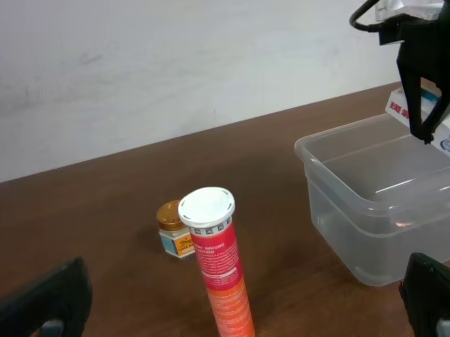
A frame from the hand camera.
With sorted(objs, key=lambda o: o.x), would the container at (401,203) appear before or after a detection at the image's centre column? after
Should the camera swing left or right to bring the container at (401,203) toward the centre of the view? right
